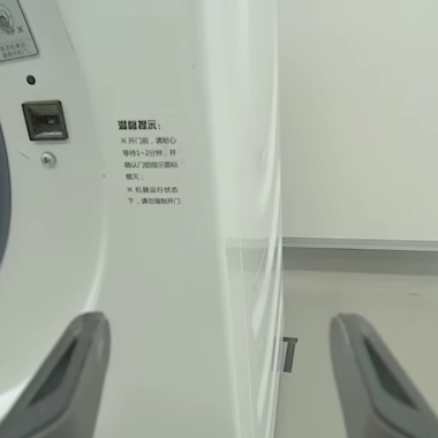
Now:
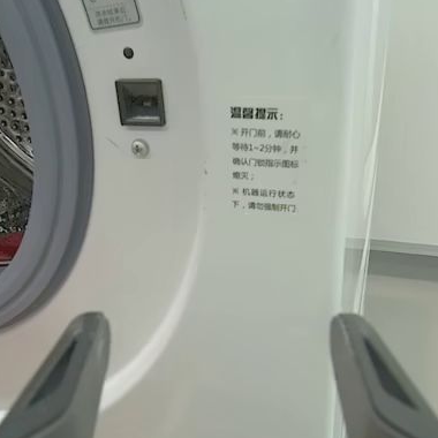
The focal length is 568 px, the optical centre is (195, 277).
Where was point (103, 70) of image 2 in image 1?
[10, 96]
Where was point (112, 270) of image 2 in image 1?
[33, 272]
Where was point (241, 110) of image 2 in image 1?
[126, 122]
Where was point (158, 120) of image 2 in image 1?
[61, 135]
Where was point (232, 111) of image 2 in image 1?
[119, 124]
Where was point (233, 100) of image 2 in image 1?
[119, 115]
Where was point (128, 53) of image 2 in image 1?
[31, 80]
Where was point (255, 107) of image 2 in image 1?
[137, 120]
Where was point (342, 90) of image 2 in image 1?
[205, 103]
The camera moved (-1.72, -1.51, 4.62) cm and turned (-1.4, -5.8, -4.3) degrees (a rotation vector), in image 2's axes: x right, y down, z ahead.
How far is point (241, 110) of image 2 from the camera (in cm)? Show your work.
In image 1: (126, 122)
Lens distortion: small
With the camera's turn undone = (126, 122) rotated by (1.4, 5.8, 4.3) degrees = (196, 105)
Shift in x = 196 − 241 = -45 px
Pixels from centre = 196 − 195 = 1 px
Depth = (focal length × move right − pixels from centre × move ahead) / shift = (568 × (-1.72) − 1 × 4.62) / (-45) = (-976.96 − 4.62) / (-45) = -981.58 / (-45) = 21.8 cm
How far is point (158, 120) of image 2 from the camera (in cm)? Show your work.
In image 1: (61, 135)
Lens distortion: small
With the camera's turn undone = (61, 135) rotated by (1.4, 5.8, 4.3) degrees = (131, 115)
Shift in x = 131 − 158 = -27 px
Pixels from centre = 131 − 195 = -64 px
Depth = (focal length × move right − pixels from centre × move ahead) / shift = (568 × (-1.72) − (-64) × 4.62) / (-27) = (-976.96 − (-295.68)) / (-27) = -681.28 / (-27) = 25.2 cm
